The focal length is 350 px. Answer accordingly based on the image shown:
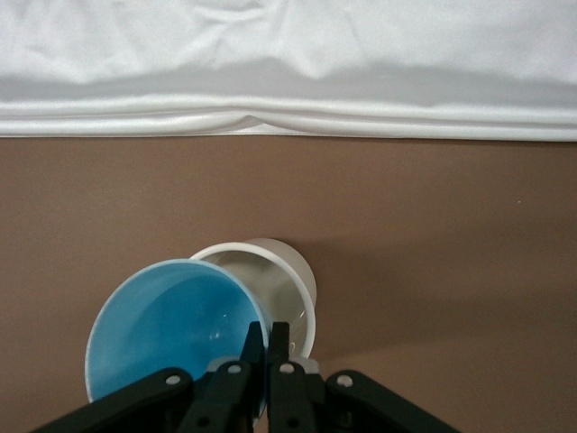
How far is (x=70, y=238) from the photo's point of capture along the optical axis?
31.3 centimetres

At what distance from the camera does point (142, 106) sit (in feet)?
0.933

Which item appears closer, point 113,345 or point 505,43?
point 113,345

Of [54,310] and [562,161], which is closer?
[562,161]

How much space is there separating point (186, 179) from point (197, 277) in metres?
0.129

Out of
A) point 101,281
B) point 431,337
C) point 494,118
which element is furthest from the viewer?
point 101,281

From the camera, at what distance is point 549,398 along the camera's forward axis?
263 millimetres

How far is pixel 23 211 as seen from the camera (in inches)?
12.56

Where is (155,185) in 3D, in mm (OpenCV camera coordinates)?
(-117, -30, 301)

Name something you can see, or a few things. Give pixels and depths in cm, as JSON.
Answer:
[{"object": "mug", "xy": [271, 285], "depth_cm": 22.3}]

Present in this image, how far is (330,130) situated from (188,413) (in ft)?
0.738

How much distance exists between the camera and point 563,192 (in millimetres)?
257

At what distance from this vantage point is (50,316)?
0.319 meters

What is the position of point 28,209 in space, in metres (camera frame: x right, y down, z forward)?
(-0.242, -0.010, 0.318)

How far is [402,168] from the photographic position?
0.272 m

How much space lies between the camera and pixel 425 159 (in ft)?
0.885

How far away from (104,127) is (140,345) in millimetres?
204

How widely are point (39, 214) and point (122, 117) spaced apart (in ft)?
0.402
